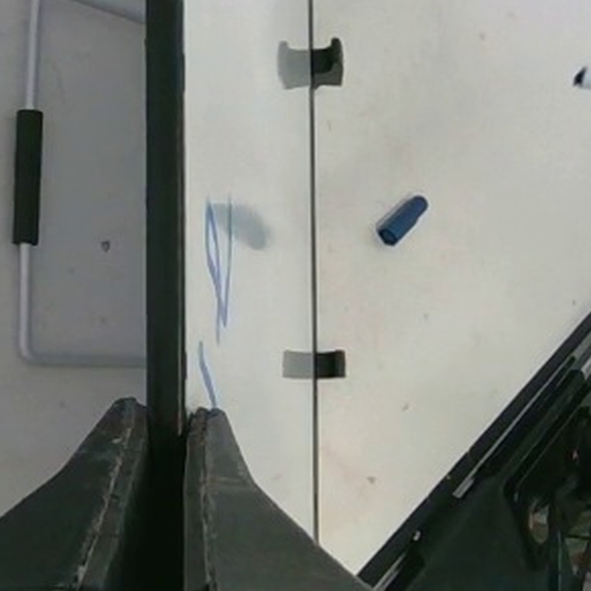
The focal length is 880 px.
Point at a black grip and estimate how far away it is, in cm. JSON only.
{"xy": [29, 120], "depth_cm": 34.5}
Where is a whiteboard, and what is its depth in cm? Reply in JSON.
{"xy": [250, 242], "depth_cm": 42.7}
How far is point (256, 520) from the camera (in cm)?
9.3
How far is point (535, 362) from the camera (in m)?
0.61
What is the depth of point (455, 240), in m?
0.55
